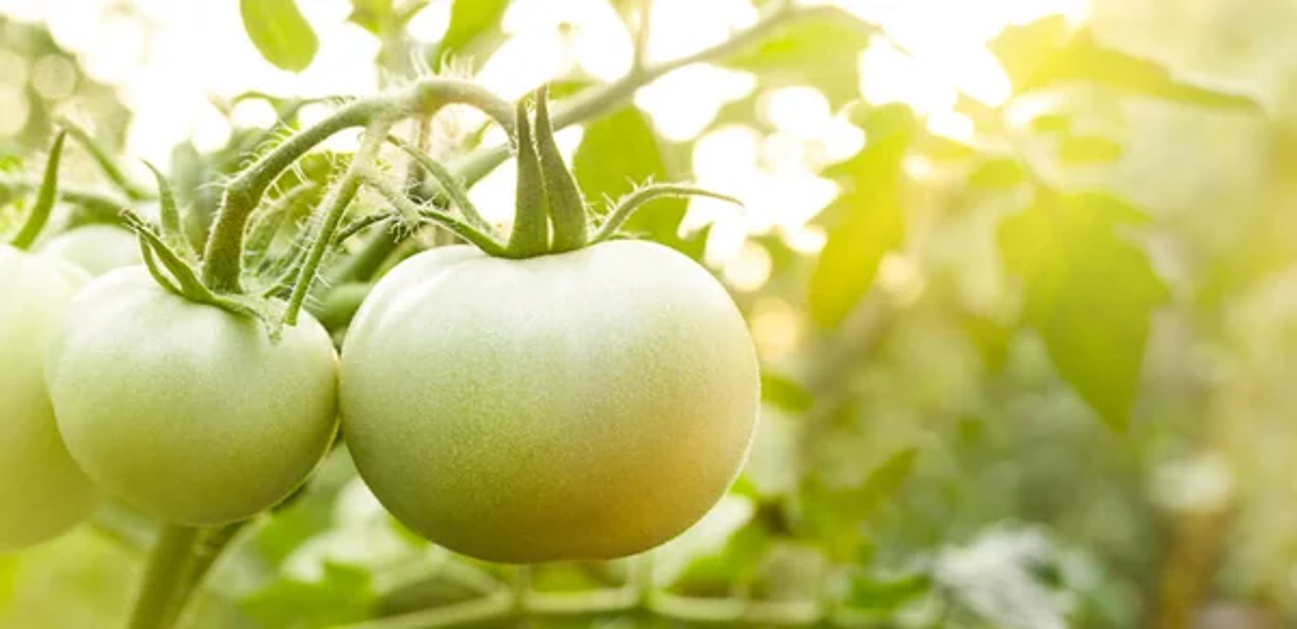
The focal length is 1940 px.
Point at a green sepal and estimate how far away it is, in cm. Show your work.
Pixel: (558, 184)
Opposite edges: (539, 89), (573, 249)
Apparent span = sqrt((573 - 539)^2 + (249 - 89)^2) = 164 px
Actual span ≈ 2.9 cm
Depth = focal length * actual span / apparent span = 1940 * 2.9 / 164 = 34.3 cm
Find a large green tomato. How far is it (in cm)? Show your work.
Pixel: (550, 400)
Opposite edges: (342, 400), (757, 396)
Apparent span = sqrt((757 - 342)^2 + (400 - 396)^2) = 415 px
Actual span ≈ 7.1 cm
Depth = focal length * actual span / apparent span = 1940 * 7.1 / 415 = 33.2 cm
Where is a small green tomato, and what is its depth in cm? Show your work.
Pixel: (189, 400)
Opposite edges: (50, 351), (325, 448)
Apparent span = sqrt((325 - 50)^2 + (448 - 351)^2) = 292 px
Actual span ≈ 5.0 cm
Depth = focal length * actual span / apparent span = 1940 * 5.0 / 292 = 33.2 cm
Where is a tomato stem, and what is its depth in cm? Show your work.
Pixel: (312, 137)
Opposite edges: (204, 253), (465, 81)
Apparent span = sqrt((465 - 204)^2 + (253 - 81)^2) = 313 px
Actual span ≈ 5.5 cm
Depth = focal length * actual span / apparent span = 1940 * 5.5 / 313 = 34.1 cm
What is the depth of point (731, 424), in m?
0.341
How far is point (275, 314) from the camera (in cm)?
34.0
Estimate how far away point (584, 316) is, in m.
0.328
